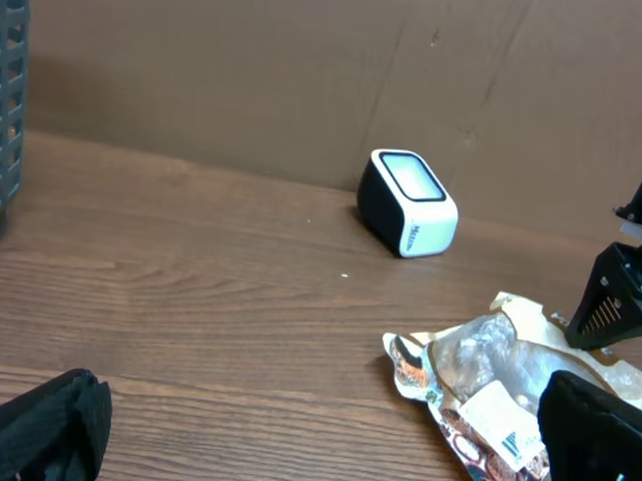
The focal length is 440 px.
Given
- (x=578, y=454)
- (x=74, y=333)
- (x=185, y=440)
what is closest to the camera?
(x=578, y=454)

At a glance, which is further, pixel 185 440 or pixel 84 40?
pixel 84 40

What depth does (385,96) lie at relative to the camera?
1.901ft

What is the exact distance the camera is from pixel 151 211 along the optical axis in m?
0.459

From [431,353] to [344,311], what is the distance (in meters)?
0.088

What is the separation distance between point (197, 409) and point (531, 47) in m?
0.577

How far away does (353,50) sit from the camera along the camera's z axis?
547mm

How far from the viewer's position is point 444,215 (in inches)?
20.26

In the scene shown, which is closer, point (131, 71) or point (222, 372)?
point (222, 372)

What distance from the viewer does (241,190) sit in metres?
0.555

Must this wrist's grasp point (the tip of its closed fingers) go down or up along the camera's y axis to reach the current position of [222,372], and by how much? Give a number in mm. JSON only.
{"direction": "down", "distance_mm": 59}

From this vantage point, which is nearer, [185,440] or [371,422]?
[185,440]

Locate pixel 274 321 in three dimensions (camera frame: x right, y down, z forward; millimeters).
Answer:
(-39, 68, 364)

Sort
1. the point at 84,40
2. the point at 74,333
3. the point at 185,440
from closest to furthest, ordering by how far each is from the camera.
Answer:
the point at 185,440 < the point at 74,333 < the point at 84,40

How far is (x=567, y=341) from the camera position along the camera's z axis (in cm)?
36.2

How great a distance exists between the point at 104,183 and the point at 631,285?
19.80 inches

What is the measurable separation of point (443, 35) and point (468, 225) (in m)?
0.265

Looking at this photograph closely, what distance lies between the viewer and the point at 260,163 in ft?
2.004

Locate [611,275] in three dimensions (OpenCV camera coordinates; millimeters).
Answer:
(215, 26, 324)

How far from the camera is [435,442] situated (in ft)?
0.990

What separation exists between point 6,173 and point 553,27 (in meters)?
0.620

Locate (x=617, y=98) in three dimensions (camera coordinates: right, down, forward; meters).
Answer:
(0.409, -0.197, 0.606)

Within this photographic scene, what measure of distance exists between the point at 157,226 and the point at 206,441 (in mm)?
245

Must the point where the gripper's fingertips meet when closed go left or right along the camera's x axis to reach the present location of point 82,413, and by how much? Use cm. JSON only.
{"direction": "left", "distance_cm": 4.4}

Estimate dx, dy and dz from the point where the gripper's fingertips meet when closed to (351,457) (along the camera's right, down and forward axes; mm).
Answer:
(22, 104, 180)

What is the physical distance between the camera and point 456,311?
44.7cm

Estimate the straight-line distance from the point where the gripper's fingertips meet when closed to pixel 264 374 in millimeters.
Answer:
230
